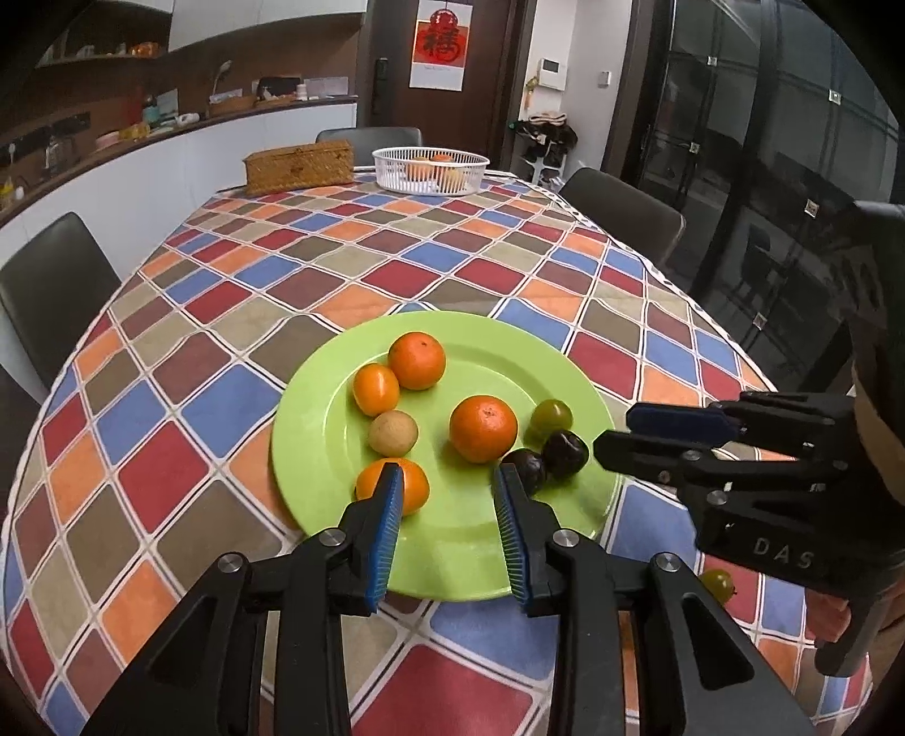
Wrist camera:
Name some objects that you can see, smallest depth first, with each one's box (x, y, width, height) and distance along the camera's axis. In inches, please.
- green plate: [272, 311, 345, 290], 6.4 in
- orange cherry tomato: [355, 458, 75, 58], 6.7 in
- dark purple grape: [501, 448, 46, 49], 7.3 in
- dark purple grape: [541, 430, 48, 50], 7.4 in
- orange cherry tomato: [352, 363, 48, 54], 8.4 in
- black chair: [559, 168, 127, 96], 21.0 in
- white plastic basket: [373, 147, 117, 49], 23.7 in
- brown woven box: [244, 140, 110, 56], 24.9 in
- black chair: [316, 127, 107, 39], 35.5 in

